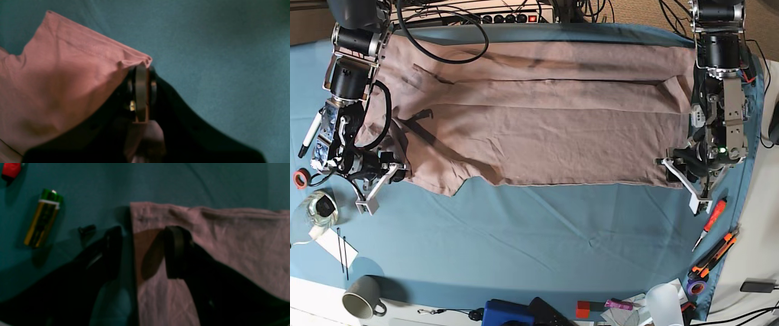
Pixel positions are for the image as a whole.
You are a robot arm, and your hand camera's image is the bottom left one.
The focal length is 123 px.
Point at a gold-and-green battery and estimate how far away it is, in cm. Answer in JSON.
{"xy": [43, 218], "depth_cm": 10.4}
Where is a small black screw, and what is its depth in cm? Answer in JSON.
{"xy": [87, 229], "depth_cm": 11.0}
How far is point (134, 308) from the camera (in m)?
0.120
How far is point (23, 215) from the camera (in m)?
0.109
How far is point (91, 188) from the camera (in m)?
0.108
